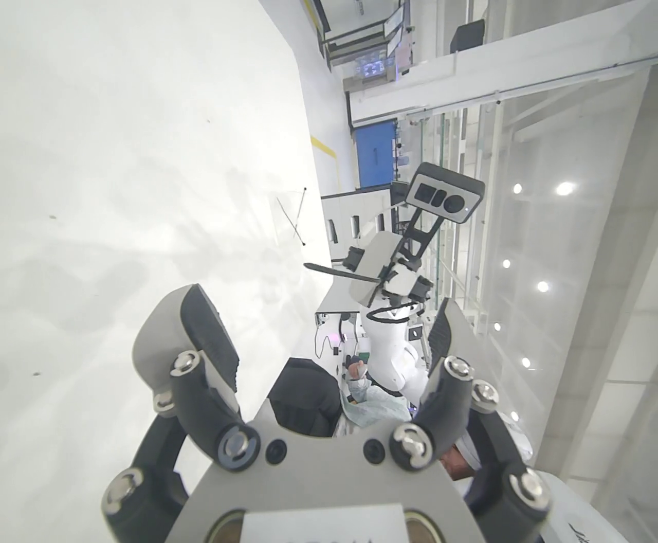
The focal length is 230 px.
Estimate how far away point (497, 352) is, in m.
4.699
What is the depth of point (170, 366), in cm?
7.5
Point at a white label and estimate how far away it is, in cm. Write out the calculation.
Pixel: (371, 523)
Edge pixels: (243, 523), (404, 523)
Apparent size = 404 - 243 = 161 px
Actual size ~ 3.5 cm
Depth = focal length * actual size / apparent size = 230 * 3.5 / 161 = 5.0 cm
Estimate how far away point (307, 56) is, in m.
2.188
